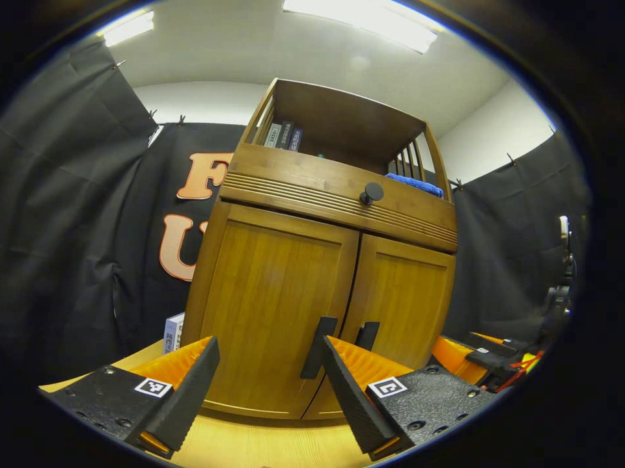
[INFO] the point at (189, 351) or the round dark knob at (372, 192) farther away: The round dark knob at (372, 192)
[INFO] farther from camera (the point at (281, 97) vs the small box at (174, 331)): The point at (281, 97)
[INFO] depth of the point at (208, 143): 87 cm
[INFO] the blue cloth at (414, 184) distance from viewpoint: 48 cm
